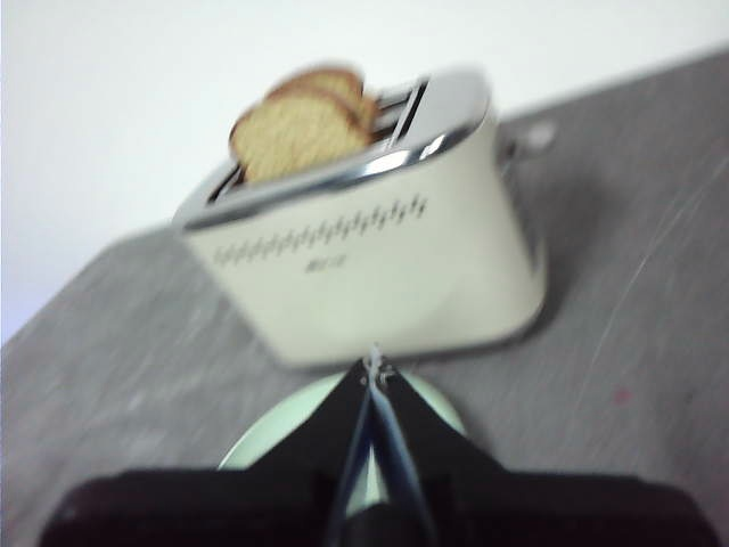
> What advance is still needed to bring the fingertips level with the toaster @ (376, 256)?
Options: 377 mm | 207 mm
207 mm
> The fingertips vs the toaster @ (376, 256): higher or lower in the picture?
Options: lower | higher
lower
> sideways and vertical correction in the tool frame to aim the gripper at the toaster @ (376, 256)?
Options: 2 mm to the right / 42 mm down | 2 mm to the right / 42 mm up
2 mm to the right / 42 mm down
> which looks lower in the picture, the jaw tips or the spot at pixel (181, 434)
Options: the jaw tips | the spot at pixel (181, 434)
the spot at pixel (181, 434)
